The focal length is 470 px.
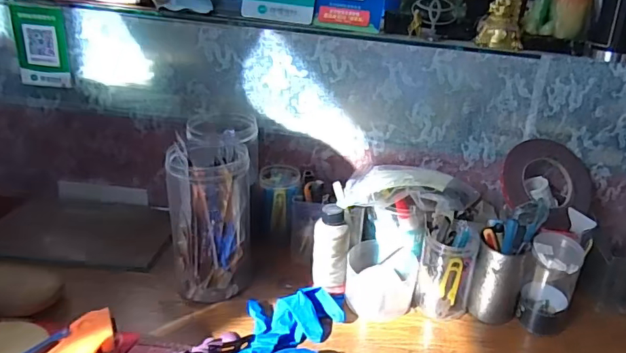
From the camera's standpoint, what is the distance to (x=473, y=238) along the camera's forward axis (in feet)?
1.96

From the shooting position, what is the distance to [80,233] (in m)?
0.84

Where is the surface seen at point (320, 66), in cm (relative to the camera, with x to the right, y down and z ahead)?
(1.5, -16.6, 70.8)

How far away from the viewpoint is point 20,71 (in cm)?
79.7

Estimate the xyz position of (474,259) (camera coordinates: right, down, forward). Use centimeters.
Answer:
(21.2, 10.8, 59.3)

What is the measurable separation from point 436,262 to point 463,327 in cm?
9.8

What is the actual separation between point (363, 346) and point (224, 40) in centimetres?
47.6

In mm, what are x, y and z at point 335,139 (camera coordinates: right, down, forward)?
(39, -60, 744)

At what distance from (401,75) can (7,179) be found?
657mm

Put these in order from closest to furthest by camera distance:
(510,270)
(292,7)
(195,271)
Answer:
1. (510,270)
2. (195,271)
3. (292,7)

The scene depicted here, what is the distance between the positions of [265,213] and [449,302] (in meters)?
0.30

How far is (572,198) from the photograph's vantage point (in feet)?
2.11

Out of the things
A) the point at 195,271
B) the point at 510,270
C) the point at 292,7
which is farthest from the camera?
the point at 292,7

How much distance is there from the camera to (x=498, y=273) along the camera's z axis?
0.58 metres

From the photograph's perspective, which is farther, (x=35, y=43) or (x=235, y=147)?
(x=35, y=43)

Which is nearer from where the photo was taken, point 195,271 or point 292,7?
point 195,271

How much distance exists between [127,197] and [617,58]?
0.81m

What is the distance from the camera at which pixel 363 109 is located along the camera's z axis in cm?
71.8

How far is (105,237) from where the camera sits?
2.767 feet

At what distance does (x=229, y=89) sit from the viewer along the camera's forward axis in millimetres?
747

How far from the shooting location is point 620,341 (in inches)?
22.72

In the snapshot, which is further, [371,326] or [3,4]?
[3,4]

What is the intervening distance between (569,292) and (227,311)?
45.3 centimetres
